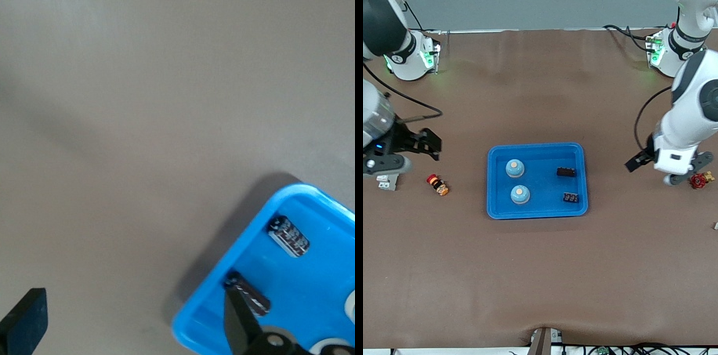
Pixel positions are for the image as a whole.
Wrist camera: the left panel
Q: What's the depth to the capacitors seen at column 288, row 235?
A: Depth: 353 mm.
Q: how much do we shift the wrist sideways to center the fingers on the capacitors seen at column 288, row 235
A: Close to 167 mm to the right.
